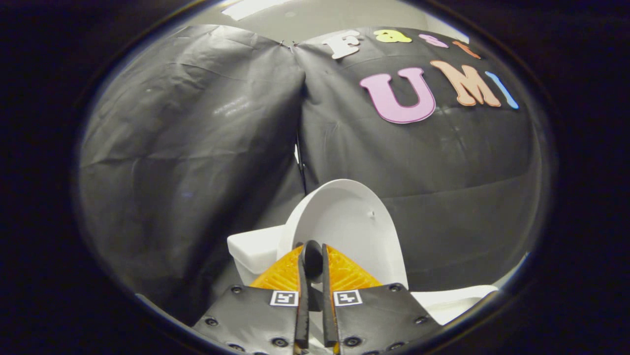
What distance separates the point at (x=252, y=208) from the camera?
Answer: It's roughly 43.6 centimetres from the lens.
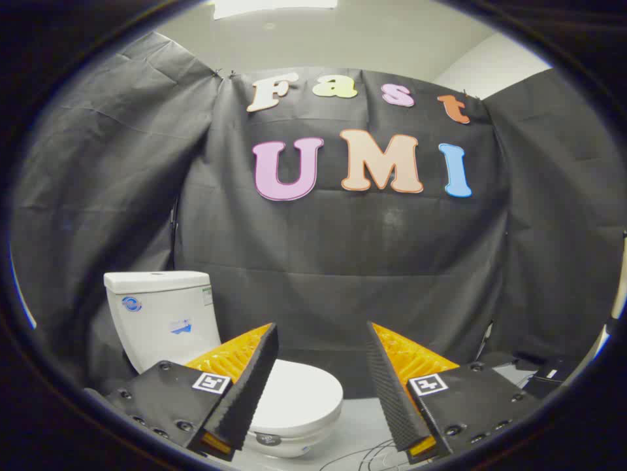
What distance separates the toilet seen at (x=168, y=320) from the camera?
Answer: It's roughly 43.3 centimetres from the lens.
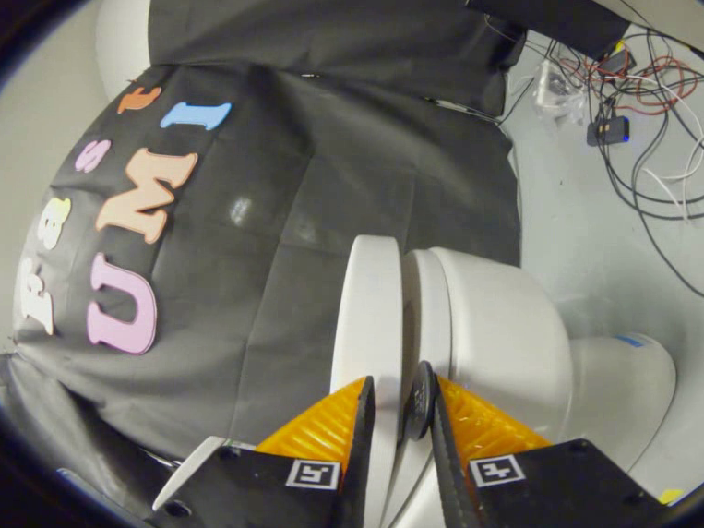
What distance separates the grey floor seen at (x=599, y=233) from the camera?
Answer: It's roughly 45.4 centimetres from the lens.
